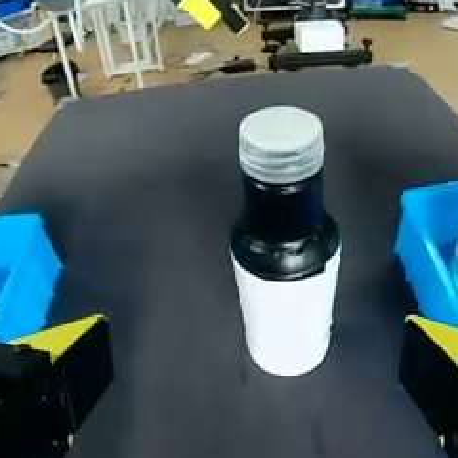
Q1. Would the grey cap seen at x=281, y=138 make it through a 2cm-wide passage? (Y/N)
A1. N

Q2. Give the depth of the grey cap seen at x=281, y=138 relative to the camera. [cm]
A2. 18.0cm

